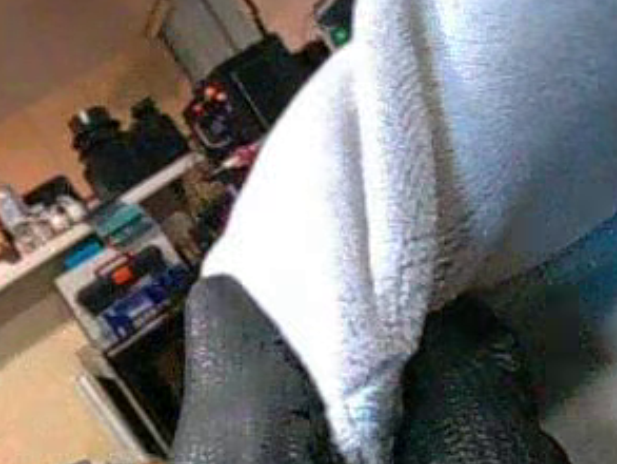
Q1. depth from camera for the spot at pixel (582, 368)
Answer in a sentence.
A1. It's 10.3 centimetres away.

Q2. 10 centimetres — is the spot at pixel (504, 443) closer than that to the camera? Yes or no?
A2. yes

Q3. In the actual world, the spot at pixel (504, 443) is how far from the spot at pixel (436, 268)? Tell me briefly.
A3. Looks like 2.0 centimetres.

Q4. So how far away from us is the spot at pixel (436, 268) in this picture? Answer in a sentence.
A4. It's roughly 7.9 centimetres from the lens.

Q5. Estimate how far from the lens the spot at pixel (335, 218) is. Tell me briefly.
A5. About 7.7 centimetres from the camera.

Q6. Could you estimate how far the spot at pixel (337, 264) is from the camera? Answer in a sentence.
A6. I'd estimate 7.5 centimetres.

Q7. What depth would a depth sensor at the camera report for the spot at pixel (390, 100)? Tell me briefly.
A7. About 8.1 centimetres from the camera.

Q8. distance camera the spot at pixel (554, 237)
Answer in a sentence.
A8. That's 9.9 centimetres.

